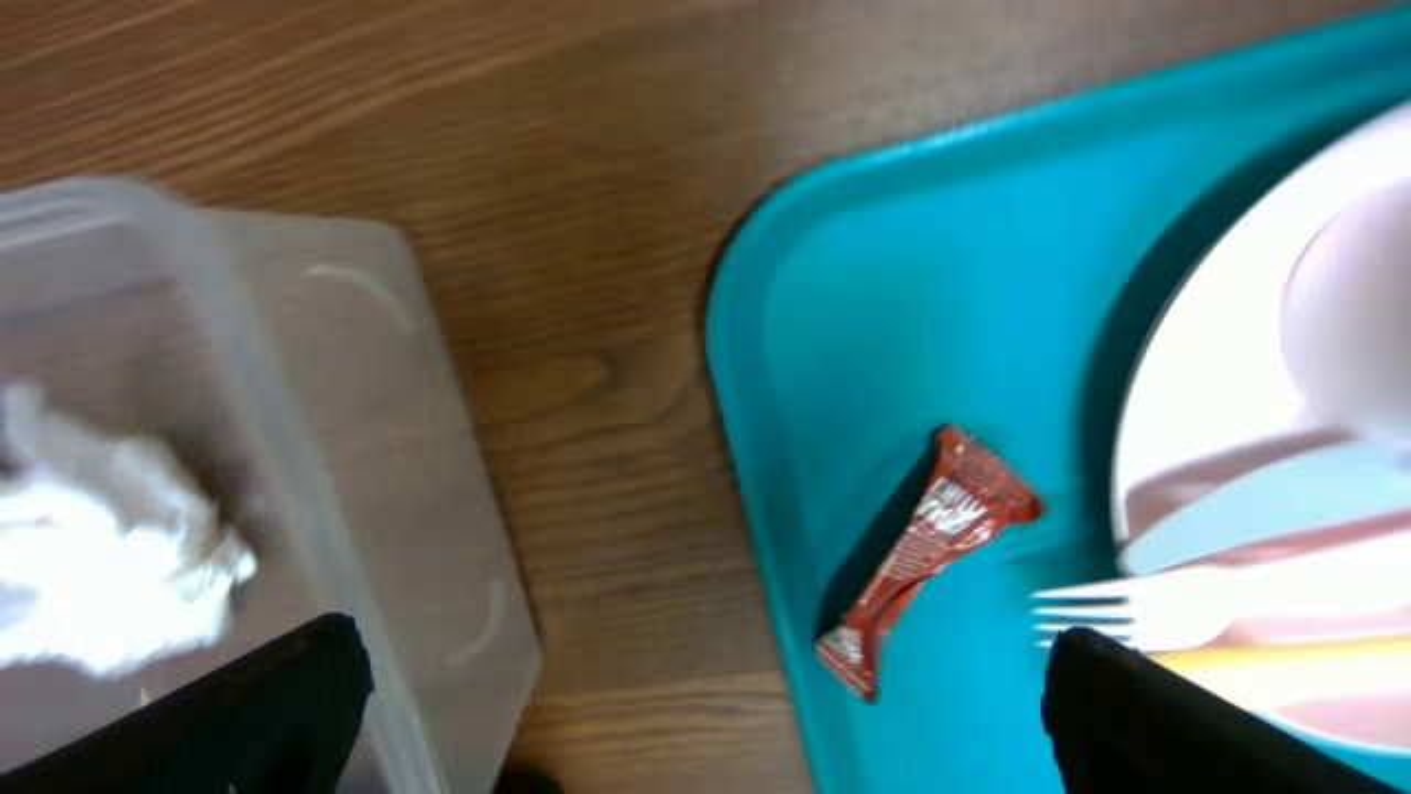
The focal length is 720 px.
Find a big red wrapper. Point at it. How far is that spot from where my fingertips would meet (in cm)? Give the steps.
Where the fingertips would meet: at (700, 652), depth ~ 9.5 cm
Big red wrapper: at (977, 499), depth ~ 20.5 cm
Forward = object depth - fingertip depth = 20.5 - 9.5 = 11.0 cm
Right of the fingertips ~ 7.8 cm
Down from the fingertips ~ -0.5 cm
Distance = sqrt(forward**2 + right**2 + down**2) = sqrt(11.0**2 + 7.8**2 + (-0.5)**2) = 13.5 cm
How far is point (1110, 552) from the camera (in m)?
0.219
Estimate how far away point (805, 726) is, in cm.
24.0
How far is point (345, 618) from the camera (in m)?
0.092
